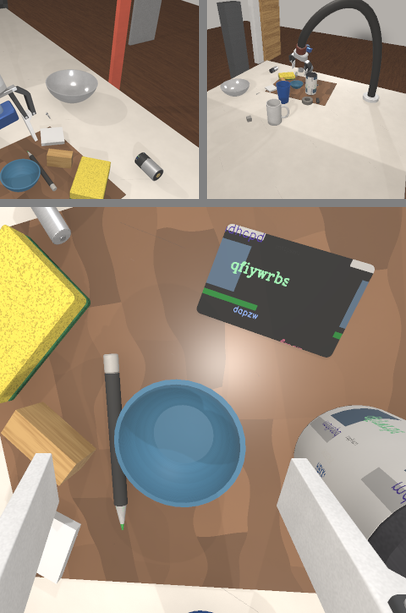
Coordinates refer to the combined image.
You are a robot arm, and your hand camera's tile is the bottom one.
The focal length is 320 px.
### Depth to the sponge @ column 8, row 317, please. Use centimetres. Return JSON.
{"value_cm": 19.6}

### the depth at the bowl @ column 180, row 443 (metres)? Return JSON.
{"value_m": 0.225}

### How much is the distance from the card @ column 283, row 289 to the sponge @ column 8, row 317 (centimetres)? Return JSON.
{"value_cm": 17.5}

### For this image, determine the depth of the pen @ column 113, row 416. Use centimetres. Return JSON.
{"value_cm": 21.9}

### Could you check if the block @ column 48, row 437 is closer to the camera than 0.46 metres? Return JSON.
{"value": true}

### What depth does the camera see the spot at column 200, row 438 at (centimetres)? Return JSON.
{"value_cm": 22.3}

